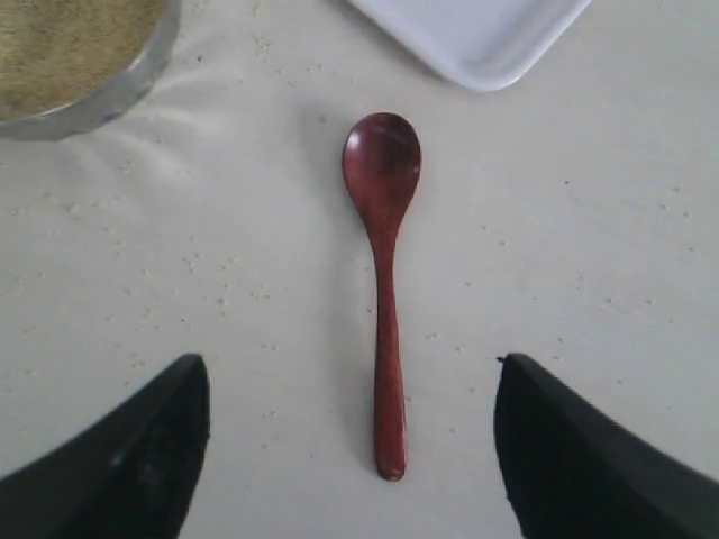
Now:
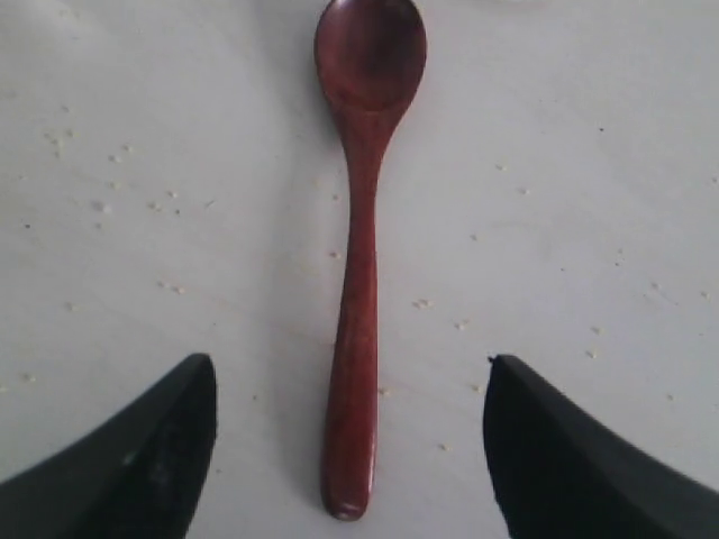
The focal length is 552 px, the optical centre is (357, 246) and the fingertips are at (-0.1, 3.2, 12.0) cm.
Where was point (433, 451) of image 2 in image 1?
[446, 434]
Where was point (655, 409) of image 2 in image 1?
[608, 390]
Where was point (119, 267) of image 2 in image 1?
[238, 338]
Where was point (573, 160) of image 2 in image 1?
[541, 213]
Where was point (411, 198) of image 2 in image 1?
[420, 261]
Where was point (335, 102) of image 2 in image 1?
[359, 206]
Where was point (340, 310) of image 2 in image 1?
[376, 348]
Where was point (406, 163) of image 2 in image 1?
[414, 236]
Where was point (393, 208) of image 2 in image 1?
[407, 270]
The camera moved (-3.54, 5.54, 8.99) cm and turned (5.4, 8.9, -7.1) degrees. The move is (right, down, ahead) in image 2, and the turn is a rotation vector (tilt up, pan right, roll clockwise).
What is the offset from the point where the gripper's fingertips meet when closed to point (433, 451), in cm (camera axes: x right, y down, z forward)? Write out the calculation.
Match in image 1: (446, 434)
Lens distortion: small
Without the rotation = (446, 434) rotated by (-5.4, -8.9, 7.1) degrees = (334, 497)
Disparity in x = 334 - 433 = -99 px
Pixels from centre = 334 - 357 = -23 px
Depth = (focal length * move right - pixels from centre * move ahead) / disparity = (552 * (-3.54) - (-23) * 8.99) / (-99) = (-1954.08 - (-206.77)) / (-99) = -1747.31 / (-99) = 17.6 cm
Right of the camera = (x - centre x) * depth / focal length = (433 - 357) * 17.6 / 552 = 2.4 cm
Down from the camera = (y - centre y) * depth / focal length = (451 - 246) * 17.6 / 552 = 6.5 cm
Offset = (right, down, depth) - fingertips = (2.4, 6.5, 17.6) - (-0.1, 3.2, 12.0) = (2.5, 3.3, 5.6) cm
Between the fingers? no
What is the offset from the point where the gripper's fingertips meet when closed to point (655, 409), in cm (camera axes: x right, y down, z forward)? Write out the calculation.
Match in image 1: (608, 390)
Lens distortion: small
Without the rotation = (608, 390) rotated by (-5.4, -8.9, 7.1) degrees = (495, 462)
Disparity in x = 495 - 655 = -160 px
Pixels from centre = 495 - 357 = 138 px
Depth = (focal length * move right - pixels from centre * move ahead) / disparity = (552 * (-3.54) - 138 * 8.99) / (-160) = (-1954.08 - 1240.62) / (-160) = -3194.7 / (-160) = 20.0 cm
Right of the camera ~ 10.7 cm
Down from the camera ~ 5.8 cm
Offset = (right, down, depth) - fingertips = (10.7, 5.8, 20.0) - (-0.1, 3.2, 12.0) = (10.8, 2.6, 8.0) cm
Between the fingers? no
